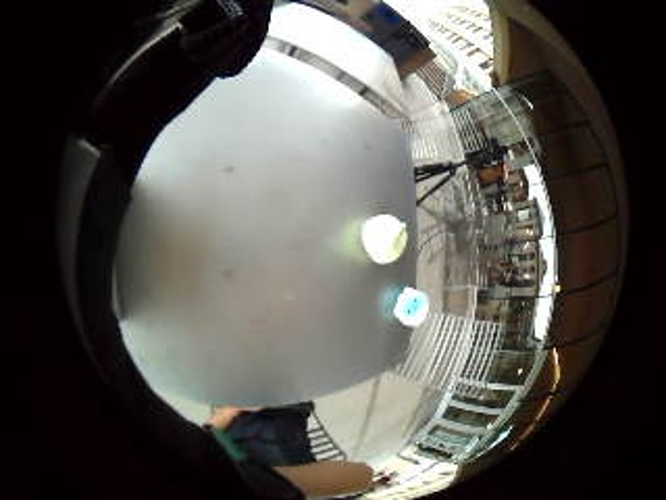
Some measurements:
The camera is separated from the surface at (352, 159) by 0.42 m.
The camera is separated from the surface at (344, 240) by 0.39 m.
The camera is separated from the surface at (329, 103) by 0.38 m.
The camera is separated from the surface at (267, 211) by 0.30 m.
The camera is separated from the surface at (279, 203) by 0.31 m.
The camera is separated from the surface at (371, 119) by 0.47 m.
